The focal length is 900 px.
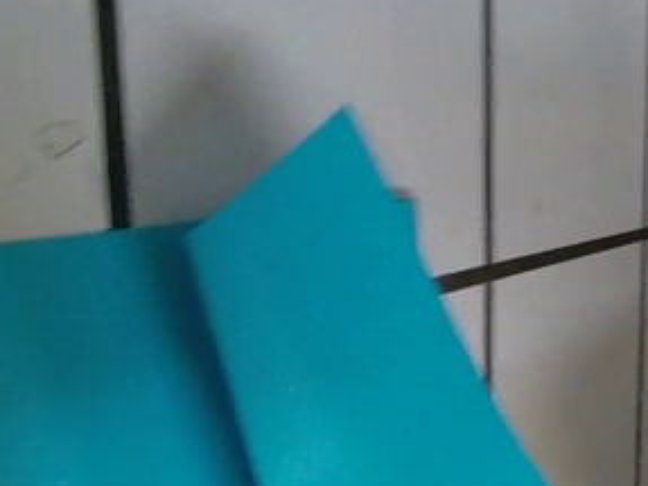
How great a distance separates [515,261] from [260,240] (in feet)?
0.336

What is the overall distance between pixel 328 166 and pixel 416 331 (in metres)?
0.031

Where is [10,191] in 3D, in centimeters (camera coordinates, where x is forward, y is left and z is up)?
(10.7, 3.7, 0.6)

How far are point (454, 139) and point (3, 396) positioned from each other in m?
0.110

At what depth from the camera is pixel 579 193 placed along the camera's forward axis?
0.236 meters

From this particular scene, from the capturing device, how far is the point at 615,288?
26.0 cm

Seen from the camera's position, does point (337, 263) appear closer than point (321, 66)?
Yes

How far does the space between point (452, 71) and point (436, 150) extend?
1.7 centimetres

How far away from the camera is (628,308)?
0.270m

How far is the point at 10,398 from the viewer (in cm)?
10.7

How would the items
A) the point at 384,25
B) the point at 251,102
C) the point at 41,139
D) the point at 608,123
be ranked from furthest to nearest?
the point at 608,123, the point at 384,25, the point at 251,102, the point at 41,139

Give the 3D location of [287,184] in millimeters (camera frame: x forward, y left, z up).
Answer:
(122, 5, 8)

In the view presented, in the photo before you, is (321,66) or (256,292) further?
(321,66)

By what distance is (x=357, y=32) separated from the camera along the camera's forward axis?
159mm

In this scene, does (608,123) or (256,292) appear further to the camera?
(608,123)

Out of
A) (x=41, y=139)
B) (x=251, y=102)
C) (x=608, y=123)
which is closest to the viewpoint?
(x=41, y=139)

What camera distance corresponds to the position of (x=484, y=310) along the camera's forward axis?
0.652 feet

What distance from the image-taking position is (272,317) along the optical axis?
0.412 feet

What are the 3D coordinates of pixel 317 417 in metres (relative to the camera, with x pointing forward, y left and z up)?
(0.133, 0.001, -0.026)

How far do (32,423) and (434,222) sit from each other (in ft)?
0.315

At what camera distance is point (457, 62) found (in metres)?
0.185

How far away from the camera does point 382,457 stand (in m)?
0.140

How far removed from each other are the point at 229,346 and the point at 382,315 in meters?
0.025
